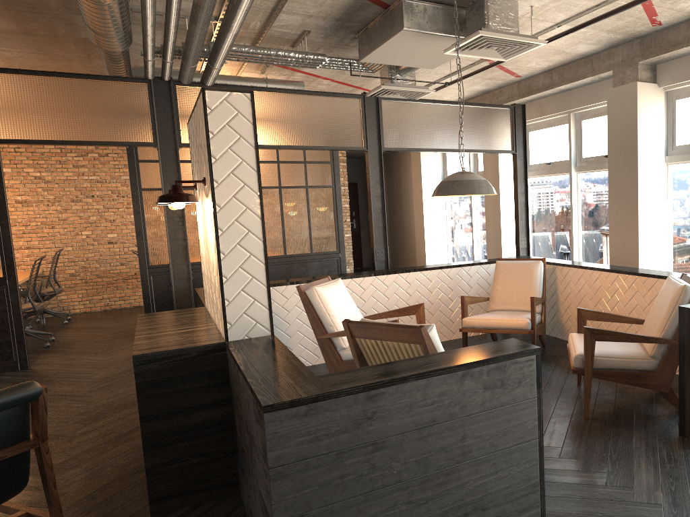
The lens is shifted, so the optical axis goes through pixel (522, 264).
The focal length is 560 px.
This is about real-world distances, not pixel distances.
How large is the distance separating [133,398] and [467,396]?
12.3ft

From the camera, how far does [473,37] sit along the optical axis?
414 cm

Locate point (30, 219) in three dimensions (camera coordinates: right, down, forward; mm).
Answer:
(-7343, -672, 8361)

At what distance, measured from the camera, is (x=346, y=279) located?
5.50 meters

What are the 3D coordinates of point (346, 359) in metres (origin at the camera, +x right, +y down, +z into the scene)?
(-1.38, 0.75, 4.40)

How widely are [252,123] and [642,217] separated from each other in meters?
4.03

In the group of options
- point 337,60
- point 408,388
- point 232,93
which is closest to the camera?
point 408,388

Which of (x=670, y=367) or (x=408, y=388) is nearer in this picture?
(x=408, y=388)

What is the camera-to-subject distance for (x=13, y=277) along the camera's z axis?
549 centimetres

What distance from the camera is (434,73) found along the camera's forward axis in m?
6.93

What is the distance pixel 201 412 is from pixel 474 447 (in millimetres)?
1513

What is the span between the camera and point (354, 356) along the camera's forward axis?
306 cm

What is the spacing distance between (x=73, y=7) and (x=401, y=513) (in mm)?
4686

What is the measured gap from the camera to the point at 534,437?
2.60 meters

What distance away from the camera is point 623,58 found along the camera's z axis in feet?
19.5

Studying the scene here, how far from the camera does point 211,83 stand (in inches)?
207

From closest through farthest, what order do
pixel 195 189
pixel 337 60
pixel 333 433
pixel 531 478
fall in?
1. pixel 333 433
2. pixel 531 478
3. pixel 195 189
4. pixel 337 60

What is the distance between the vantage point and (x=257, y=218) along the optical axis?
9.69 feet

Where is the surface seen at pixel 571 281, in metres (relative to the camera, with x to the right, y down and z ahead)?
(0.51, 0.18, 5.82)

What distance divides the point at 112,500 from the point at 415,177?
27.1 feet

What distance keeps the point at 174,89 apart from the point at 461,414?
470cm

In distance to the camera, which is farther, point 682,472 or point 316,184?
point 316,184

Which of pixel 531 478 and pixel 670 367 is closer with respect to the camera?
pixel 531 478
